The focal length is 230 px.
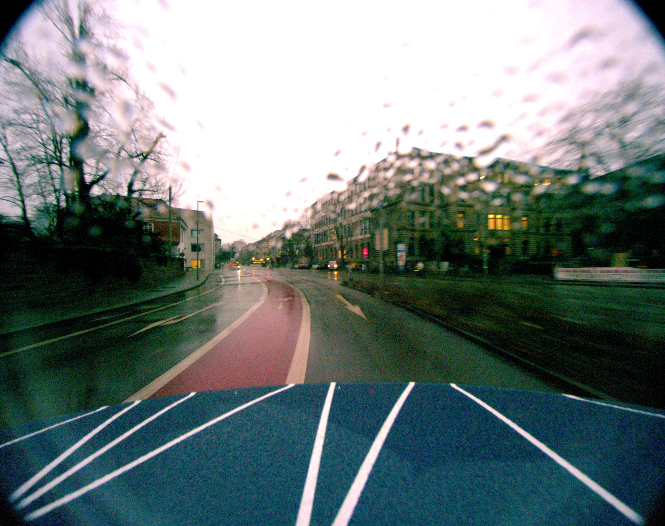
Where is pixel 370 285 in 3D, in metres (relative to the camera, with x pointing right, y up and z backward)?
(2.03, -1.11, -13.07)

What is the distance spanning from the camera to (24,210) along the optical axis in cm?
1828

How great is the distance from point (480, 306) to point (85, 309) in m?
14.2

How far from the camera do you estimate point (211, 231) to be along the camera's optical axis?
54338mm

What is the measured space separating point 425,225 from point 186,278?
120 ft

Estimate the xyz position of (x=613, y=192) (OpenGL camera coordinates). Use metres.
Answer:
(31.58, 8.25, -26.36)

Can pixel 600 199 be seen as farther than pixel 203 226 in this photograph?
No

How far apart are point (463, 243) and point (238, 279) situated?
31.1 metres

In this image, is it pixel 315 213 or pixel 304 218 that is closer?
pixel 304 218

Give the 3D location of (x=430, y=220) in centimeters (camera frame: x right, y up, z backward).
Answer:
(1673, 779, -4035)

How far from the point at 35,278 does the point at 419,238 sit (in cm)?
3998

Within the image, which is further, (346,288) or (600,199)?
(600,199)

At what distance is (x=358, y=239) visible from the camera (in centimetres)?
4967

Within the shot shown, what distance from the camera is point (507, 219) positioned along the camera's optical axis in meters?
43.8

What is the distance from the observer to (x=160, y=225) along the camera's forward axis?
31753 millimetres

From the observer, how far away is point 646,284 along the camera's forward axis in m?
16.7

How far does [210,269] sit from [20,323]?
50840 mm

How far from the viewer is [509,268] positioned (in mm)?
28316

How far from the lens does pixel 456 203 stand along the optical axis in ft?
130

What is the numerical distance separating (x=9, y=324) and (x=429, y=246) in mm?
39716

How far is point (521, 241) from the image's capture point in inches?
1728

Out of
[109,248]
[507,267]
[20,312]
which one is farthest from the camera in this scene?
[507,267]

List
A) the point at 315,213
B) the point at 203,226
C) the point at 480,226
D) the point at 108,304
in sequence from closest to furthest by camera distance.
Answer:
the point at 108,304 → the point at 480,226 → the point at 203,226 → the point at 315,213
